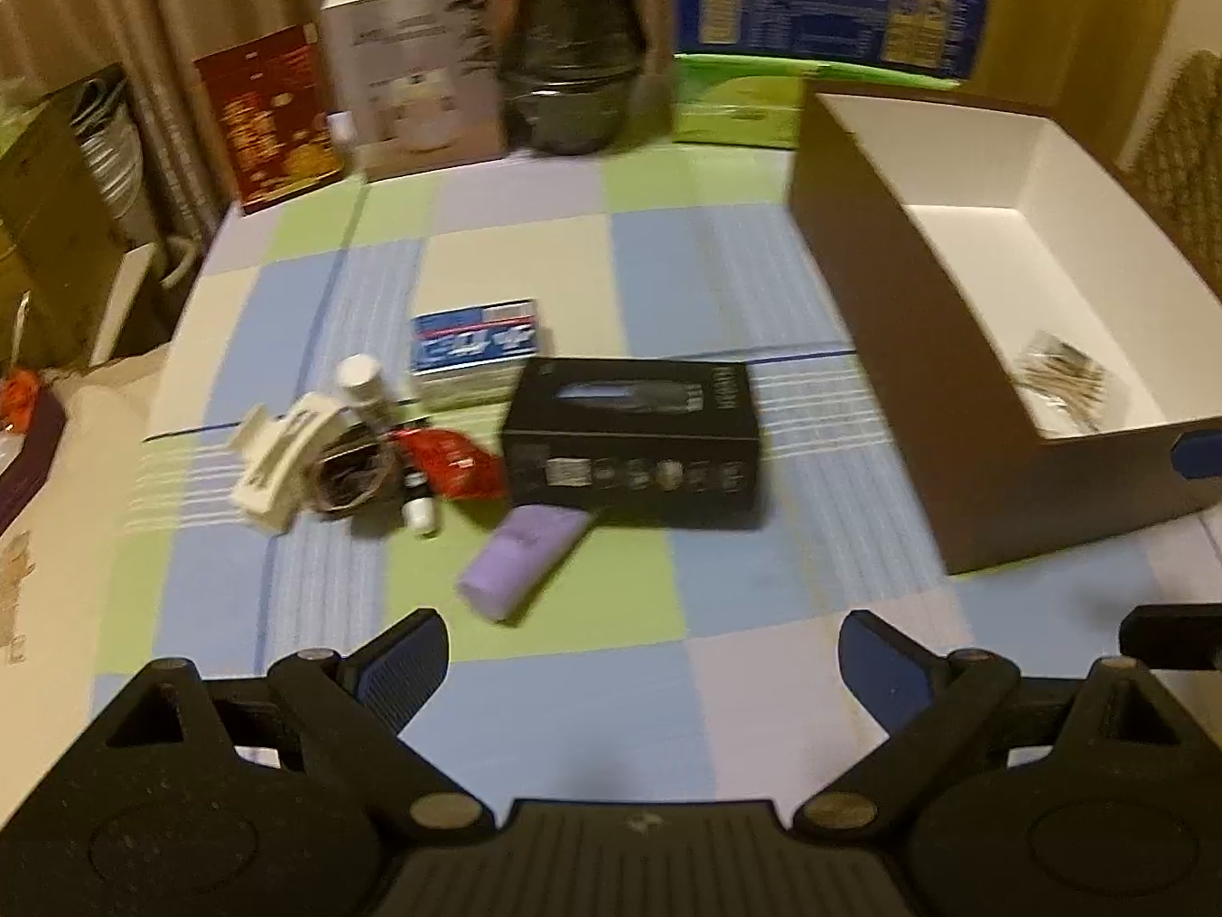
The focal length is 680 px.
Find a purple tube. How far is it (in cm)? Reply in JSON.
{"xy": [527, 558], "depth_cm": 31.2}
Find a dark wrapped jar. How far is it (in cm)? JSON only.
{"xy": [576, 34], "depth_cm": 47.0}
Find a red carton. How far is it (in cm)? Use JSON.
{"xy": [274, 116], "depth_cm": 46.1}
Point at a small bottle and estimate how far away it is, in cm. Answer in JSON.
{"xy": [363, 383], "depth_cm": 35.6}
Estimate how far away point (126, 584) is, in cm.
31.5
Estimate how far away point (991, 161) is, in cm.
49.8
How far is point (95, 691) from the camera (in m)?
0.27
